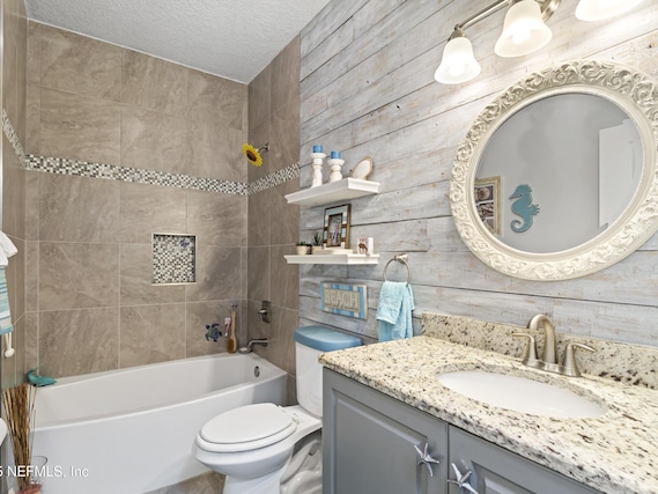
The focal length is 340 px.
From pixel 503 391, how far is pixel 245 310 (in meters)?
2.34

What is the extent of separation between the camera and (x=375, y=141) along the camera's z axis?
1.66m

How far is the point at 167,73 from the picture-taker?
104 inches

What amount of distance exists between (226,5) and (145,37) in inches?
29.7

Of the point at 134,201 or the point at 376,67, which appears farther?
the point at 134,201

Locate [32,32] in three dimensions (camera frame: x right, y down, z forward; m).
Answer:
(-1.92, -1.39, 2.19)

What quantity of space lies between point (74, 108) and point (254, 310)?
1.93m

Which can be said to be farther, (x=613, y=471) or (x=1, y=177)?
(x=1, y=177)

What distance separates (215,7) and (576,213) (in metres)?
2.21

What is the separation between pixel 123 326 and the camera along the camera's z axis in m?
2.46

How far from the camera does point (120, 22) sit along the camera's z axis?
220cm

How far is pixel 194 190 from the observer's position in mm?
2761

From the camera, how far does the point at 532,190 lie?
109cm

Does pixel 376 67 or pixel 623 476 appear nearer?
pixel 623 476

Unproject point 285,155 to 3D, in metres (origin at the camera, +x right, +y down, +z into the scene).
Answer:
(-0.32, -0.67, 2.46)

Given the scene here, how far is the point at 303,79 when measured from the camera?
2253 millimetres

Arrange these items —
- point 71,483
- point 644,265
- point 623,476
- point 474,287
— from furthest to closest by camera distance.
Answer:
point 71,483
point 474,287
point 644,265
point 623,476

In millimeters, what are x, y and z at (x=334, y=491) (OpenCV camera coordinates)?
(18, 769, 1060)

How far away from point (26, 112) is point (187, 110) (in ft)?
3.30

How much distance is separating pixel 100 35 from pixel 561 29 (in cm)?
276

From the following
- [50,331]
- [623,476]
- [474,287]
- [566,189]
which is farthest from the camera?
[50,331]

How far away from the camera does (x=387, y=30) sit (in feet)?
5.27

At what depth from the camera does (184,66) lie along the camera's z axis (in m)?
2.71
